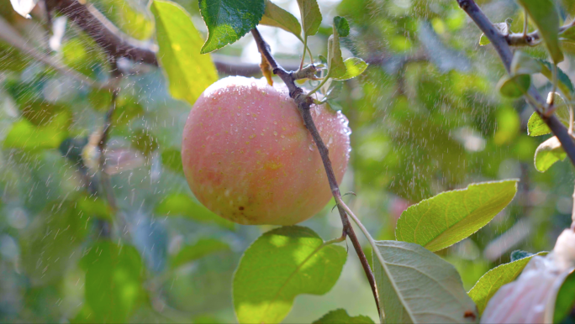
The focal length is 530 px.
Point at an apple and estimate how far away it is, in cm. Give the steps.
Pixel: (261, 154)
Edge pixels: (185, 127), (340, 180)
Size in pixels = sqrt((340 - 185)^2 + (180 - 127)^2) = 164 px
True size: about 7.8 cm
Depth = focal length * true size / size in pixels = 530 * 7.8 / 164 = 25.2 cm
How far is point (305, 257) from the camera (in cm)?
27.9
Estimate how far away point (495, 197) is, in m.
0.210
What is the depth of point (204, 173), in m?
0.252
